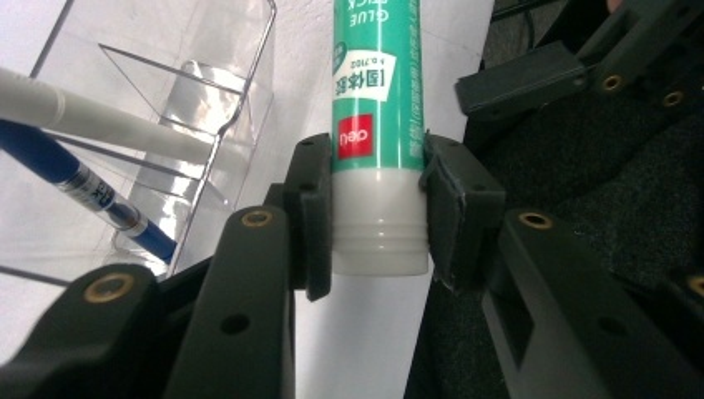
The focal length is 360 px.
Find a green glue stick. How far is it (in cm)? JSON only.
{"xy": [379, 228], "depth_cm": 9.5}
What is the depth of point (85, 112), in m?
0.109
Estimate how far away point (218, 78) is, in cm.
22.9
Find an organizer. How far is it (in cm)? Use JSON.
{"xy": [148, 72], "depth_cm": 15.2}
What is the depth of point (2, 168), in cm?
19.8
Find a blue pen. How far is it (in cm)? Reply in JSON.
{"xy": [27, 145], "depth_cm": 10.8}
